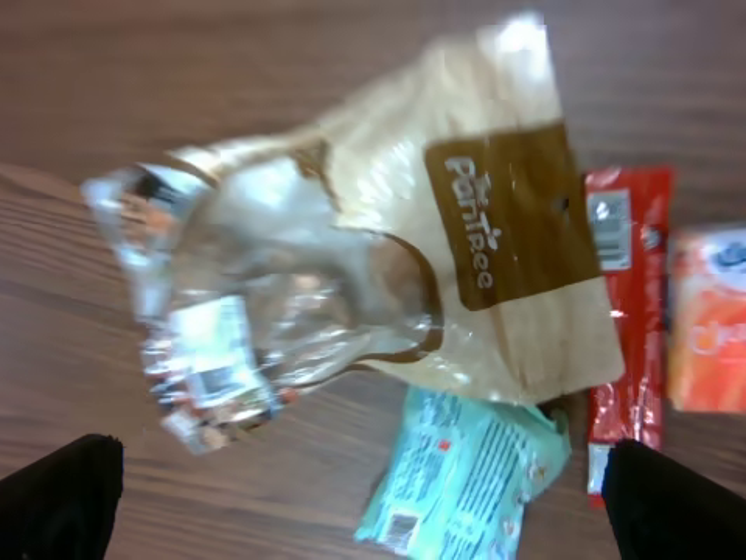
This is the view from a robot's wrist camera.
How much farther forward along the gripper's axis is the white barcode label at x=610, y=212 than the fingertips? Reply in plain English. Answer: In the gripper's forward direction, the gap from the tips to the white barcode label at x=610, y=212 measures 13.1 cm.
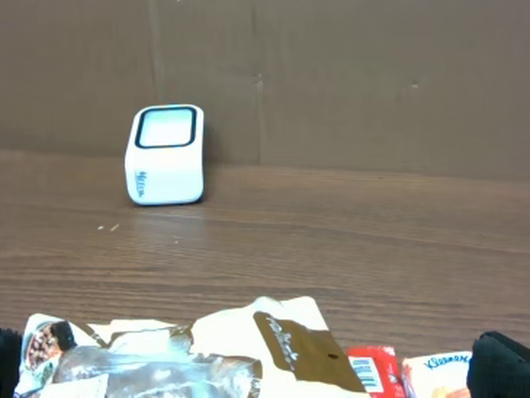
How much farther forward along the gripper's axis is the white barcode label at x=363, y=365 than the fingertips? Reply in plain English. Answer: In the gripper's forward direction, the gap from the tips to the white barcode label at x=363, y=365 measures 16.6 cm.
